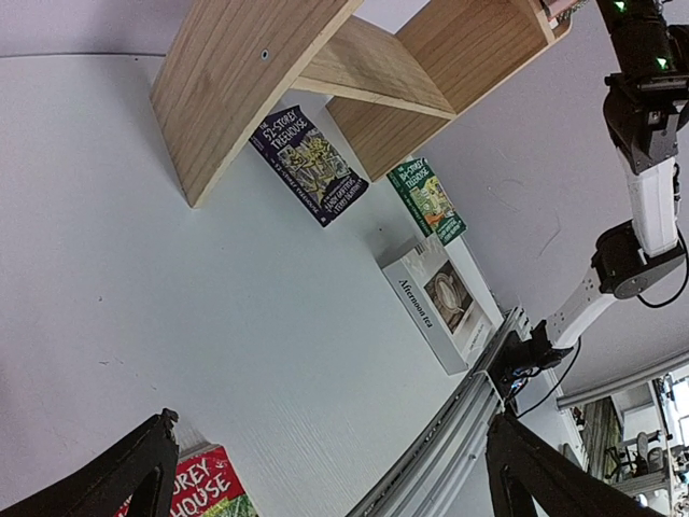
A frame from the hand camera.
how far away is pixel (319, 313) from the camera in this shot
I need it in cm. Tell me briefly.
47.2 cm from the camera.
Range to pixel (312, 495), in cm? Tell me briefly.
About 34.1 cm.
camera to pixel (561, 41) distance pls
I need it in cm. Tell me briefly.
61.0 cm from the camera.
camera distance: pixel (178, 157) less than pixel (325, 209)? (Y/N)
Y
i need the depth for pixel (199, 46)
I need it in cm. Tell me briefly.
Depth: 34.8 cm.
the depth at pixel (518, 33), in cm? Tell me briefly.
I'd estimate 45.5 cm.
